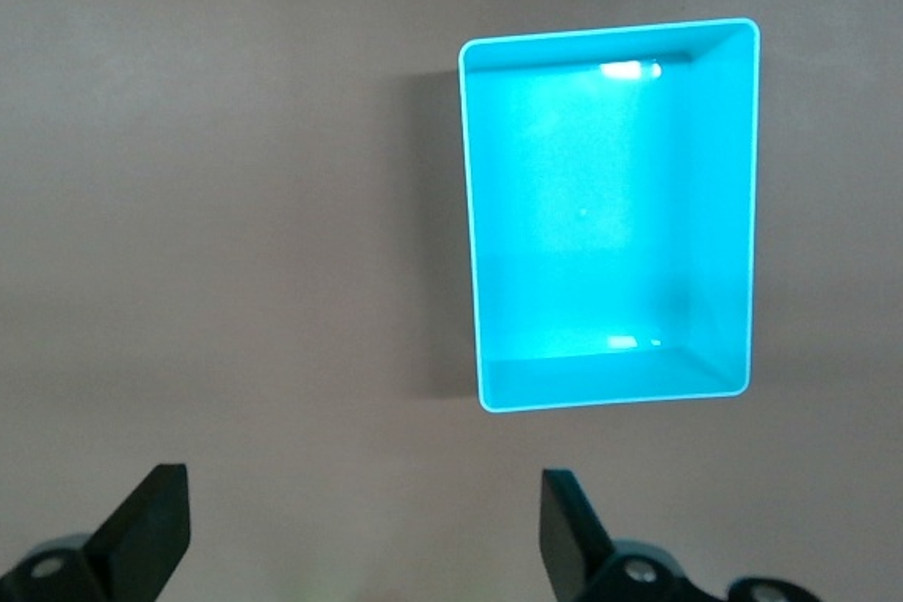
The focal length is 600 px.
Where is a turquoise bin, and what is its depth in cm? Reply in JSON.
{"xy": [611, 139], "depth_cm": 58.1}
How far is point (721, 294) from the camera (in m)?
0.539
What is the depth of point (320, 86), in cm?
58.4
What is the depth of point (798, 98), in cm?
57.5
